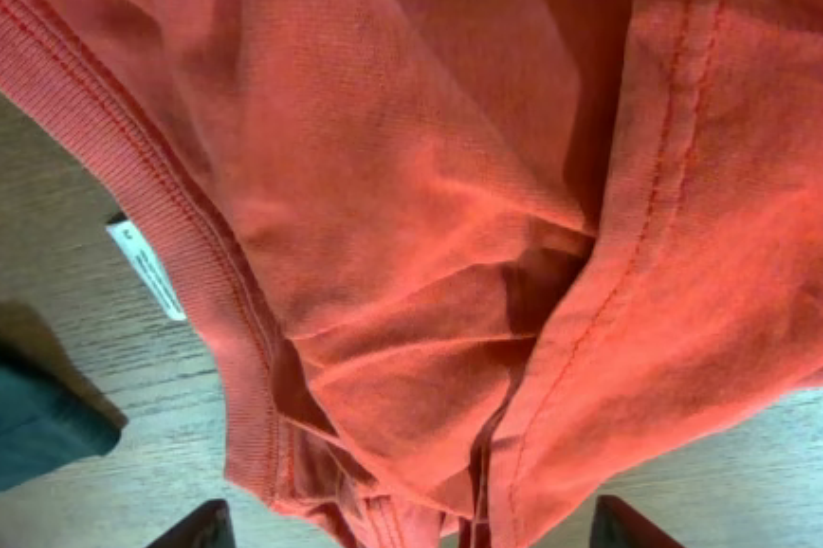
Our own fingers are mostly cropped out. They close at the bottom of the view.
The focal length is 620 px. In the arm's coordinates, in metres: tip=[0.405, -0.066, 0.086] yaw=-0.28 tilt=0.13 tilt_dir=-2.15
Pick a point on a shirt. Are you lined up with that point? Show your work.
Shirt: pixel (435, 349)
Where the gripper would land: (422, 321)
Error right in the image ≈ 0.003 m
Error up in the image ≈ -0.008 m
Image right, in the arm's axes = (cos(yaw), sin(yaw)) = (cos(-0.28), sin(-0.28)) = (0.961, -0.276)
Image up, in the arm's axes = (-sin(yaw), cos(yaw)) = (0.276, 0.961)
Move = error right × image right + error up × image up = 0.003 × (0.961, -0.276) + (-0.008) × (0.276, 0.961) = (0.001, -0.009) m
New position = tip + move = (0.405, -0.066) + (0.001, -0.009) = (0.406, -0.075) m
Length of the move = √(0.001² + (-0.009)²) = 0.009 m
Lined up (within 0.02 m)? 0.009 < 0.02, so yes
